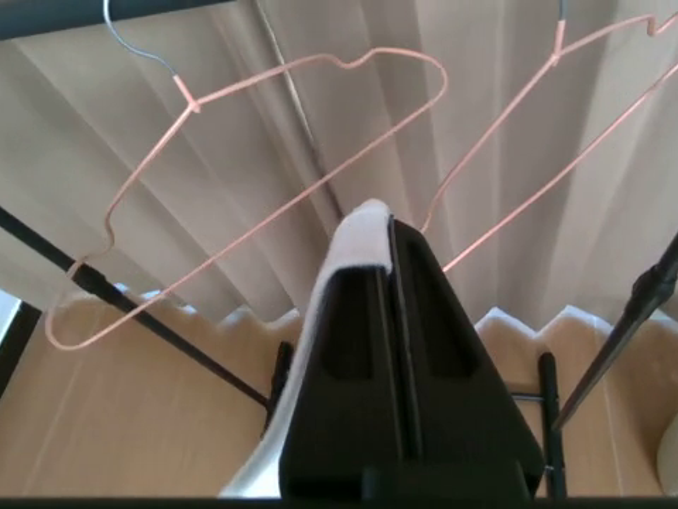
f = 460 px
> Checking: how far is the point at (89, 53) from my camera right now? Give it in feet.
2.3 feet
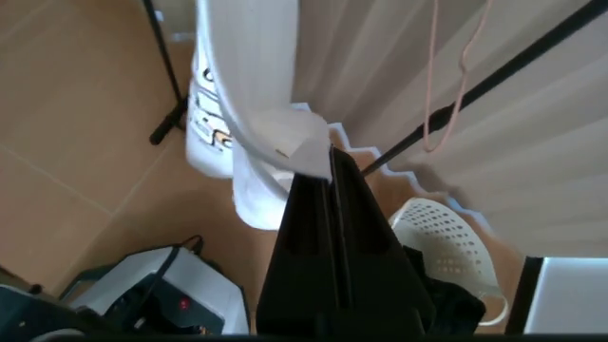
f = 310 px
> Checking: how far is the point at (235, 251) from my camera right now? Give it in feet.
4.1 feet
